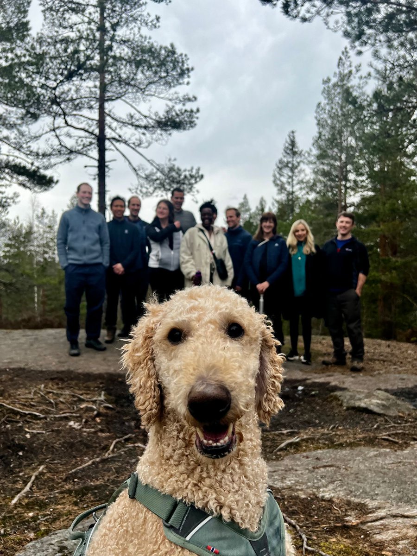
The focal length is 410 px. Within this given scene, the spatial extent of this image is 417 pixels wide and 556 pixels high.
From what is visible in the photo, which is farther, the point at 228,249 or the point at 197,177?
the point at 197,177

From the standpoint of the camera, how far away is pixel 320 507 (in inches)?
100

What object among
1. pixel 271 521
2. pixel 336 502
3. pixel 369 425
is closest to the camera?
pixel 271 521

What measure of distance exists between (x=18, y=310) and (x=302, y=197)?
20.3m

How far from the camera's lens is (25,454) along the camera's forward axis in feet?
11.5

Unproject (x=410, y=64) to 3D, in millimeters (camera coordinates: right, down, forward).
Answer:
(3653, -3854, 7465)

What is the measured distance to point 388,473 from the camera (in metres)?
2.94

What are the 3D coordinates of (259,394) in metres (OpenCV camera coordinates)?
(0.22, 0.49, 1.75)

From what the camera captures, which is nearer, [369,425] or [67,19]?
[369,425]

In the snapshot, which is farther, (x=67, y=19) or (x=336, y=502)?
(x=67, y=19)

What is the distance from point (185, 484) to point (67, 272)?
5593mm

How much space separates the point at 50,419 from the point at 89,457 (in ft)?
3.09

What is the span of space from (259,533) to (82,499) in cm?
181

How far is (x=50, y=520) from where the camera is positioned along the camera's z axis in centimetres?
253

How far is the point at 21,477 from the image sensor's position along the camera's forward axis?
10.3 ft

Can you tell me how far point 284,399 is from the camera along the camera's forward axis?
5.34 m

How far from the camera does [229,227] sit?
725 centimetres

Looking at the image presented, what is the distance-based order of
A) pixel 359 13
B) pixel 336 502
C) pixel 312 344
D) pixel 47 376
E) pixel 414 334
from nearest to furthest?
pixel 336 502 → pixel 47 376 → pixel 359 13 → pixel 312 344 → pixel 414 334

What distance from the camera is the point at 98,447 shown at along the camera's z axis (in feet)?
12.3

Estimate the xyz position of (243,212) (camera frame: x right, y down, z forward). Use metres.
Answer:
(4.08, -7.59, 48.16)

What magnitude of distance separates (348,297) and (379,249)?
13.1 m

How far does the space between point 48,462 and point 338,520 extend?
231 cm

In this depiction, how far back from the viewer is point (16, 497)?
2.77m
